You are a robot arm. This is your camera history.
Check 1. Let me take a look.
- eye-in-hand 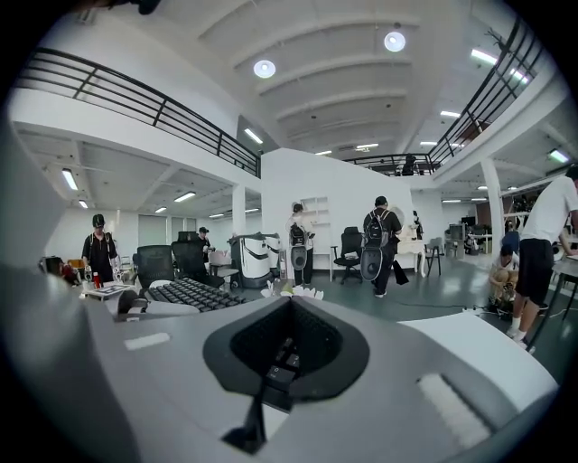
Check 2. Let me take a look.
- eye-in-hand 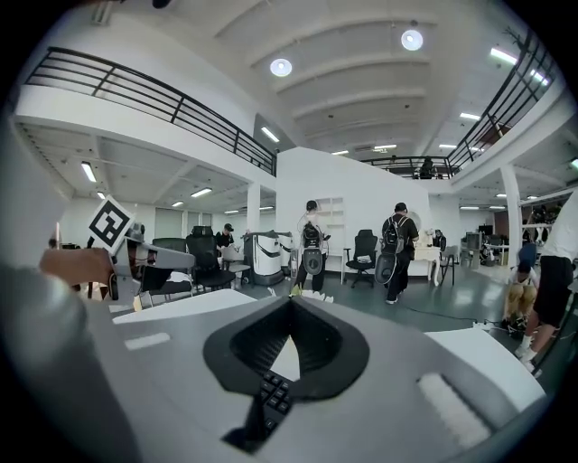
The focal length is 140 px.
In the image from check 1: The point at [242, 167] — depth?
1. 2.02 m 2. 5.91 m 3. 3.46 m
3
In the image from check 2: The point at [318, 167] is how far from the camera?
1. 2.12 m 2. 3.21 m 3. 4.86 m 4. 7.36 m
2
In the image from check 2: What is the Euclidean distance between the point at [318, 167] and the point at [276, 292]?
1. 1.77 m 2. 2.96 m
2
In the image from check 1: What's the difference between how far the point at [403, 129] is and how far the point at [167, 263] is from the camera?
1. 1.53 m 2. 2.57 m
2
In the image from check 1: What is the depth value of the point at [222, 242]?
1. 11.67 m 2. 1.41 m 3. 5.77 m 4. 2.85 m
3
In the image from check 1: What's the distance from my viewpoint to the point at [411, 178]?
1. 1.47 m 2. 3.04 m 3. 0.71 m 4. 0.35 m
2
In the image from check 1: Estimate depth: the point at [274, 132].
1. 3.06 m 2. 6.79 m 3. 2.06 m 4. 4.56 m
4
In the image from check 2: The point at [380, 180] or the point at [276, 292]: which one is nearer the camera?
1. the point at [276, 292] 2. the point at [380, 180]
1
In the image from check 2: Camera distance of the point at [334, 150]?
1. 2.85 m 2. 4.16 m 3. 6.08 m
3
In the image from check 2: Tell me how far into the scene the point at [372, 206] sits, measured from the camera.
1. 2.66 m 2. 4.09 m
1
